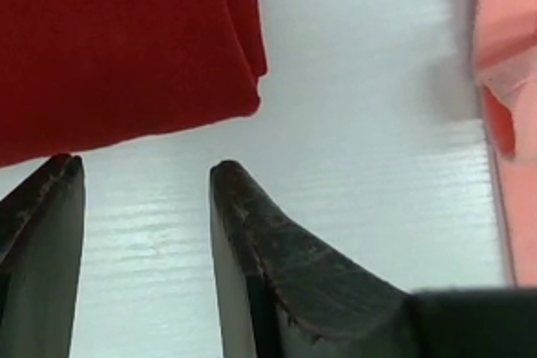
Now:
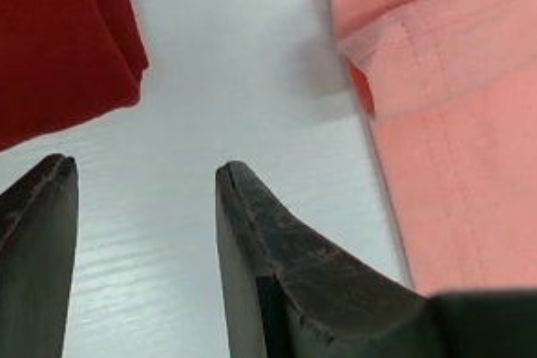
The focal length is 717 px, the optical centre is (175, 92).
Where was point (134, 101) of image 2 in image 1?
[253, 110]
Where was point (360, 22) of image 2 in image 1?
[506, 51]
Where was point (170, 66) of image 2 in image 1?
[290, 74]
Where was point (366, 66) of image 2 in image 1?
[511, 101]
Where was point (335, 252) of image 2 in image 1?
on the gripper
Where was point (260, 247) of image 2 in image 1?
on the gripper
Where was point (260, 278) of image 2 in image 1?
on the gripper
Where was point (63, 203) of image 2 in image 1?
on the gripper
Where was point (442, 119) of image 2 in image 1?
out of view
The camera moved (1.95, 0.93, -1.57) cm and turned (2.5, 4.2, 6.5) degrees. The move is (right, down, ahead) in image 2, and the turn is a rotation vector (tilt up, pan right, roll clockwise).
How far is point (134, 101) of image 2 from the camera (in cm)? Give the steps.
In image 1: (253, 110)
Lens distortion: small
Corrected for the turn = (253, 110) rotated by (-2.5, -4.2, -6.5) degrees = (204, 135)
Shift in x = 204 - 134 = 70 px
Pixels from centre = 204 - 175 = 29 px
Depth = (focal length × move right - pixels from centre × move ahead) / shift = (717 × 1.95 - 29 × (-1.57)) / 70 = (1398.15 - (-45.53)) / 70 = 1443.68 / 70 = 20.6 cm
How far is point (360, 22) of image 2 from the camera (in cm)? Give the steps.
In image 1: (506, 51)
Lens distortion: small
Corrected for the turn = (506, 51) rotated by (-2.5, -4.2, -6.5) degrees = (439, 50)
Shift in x = 439 - 360 = 79 px
Pixels from centre = 439 - 175 = 264 px
Depth = (focal length × move right - pixels from centre × move ahead) / shift = (717 × 1.95 - 264 × (-1.57)) / 79 = (1398.15 - (-414.48)) / 79 = 1812.63 / 79 = 22.9 cm
